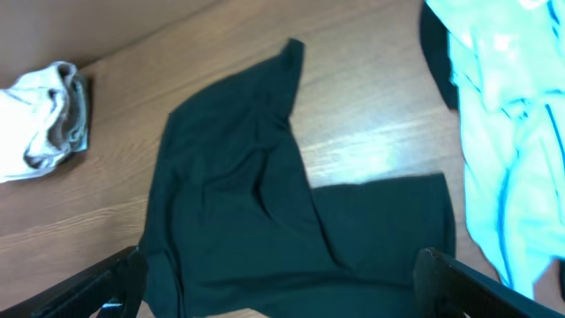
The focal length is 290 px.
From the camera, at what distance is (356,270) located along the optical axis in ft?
1.39

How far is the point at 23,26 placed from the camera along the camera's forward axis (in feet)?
1.89

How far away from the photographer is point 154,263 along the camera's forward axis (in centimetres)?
53.7

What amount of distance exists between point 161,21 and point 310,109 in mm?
418

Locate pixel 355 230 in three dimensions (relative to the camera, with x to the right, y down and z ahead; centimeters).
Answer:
(11.5, 11.2, 43.8)

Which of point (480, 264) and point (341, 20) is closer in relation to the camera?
point (480, 264)

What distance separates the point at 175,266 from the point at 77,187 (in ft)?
1.10

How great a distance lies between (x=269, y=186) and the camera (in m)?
0.50

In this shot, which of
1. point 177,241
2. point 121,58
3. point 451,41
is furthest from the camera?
point 121,58

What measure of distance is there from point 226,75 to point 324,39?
0.668 feet

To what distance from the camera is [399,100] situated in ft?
1.49

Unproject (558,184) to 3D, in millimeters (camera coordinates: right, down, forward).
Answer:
(348, 33, 355)

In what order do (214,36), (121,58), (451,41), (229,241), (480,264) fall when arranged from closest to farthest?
(480,264) → (451,41) → (229,241) → (214,36) → (121,58)

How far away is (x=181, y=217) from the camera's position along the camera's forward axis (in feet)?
1.78

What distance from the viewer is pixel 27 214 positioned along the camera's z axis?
0.70 metres

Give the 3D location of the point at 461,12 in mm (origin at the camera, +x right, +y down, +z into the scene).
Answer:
(272, -217, 425)

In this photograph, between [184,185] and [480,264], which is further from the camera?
[184,185]

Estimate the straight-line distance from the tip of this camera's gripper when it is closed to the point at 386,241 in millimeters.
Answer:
370

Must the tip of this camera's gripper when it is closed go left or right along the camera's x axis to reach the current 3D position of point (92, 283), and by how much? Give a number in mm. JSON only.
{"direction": "left", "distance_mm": 45}

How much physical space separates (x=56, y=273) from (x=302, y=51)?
0.71 metres

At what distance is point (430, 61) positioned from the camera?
0.45 m

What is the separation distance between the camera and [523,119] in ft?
1.24

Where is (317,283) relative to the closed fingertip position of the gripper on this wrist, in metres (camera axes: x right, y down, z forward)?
(0.057, 0.157, 0.341)

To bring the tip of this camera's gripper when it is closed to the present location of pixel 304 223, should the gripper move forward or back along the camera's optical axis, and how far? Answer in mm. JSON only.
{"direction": "forward", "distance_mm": 368}

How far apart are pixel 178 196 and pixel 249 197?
153 millimetres

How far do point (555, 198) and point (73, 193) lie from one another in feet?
2.89
